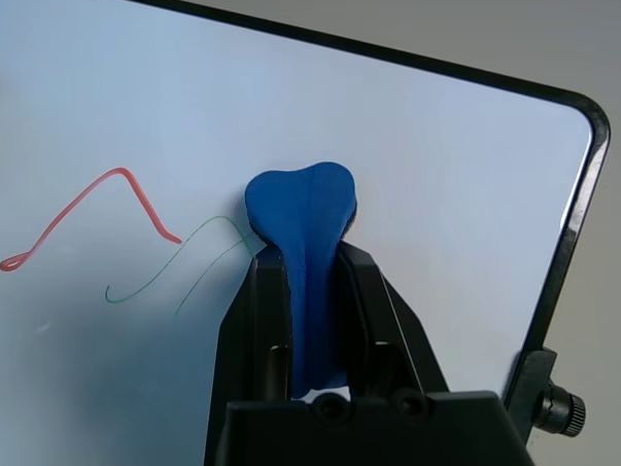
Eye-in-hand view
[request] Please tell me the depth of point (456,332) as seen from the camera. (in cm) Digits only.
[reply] 17.0
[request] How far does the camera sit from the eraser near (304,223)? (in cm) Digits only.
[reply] 14.1
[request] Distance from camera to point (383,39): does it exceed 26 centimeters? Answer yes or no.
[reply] No.
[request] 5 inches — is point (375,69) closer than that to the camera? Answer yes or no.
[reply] No.
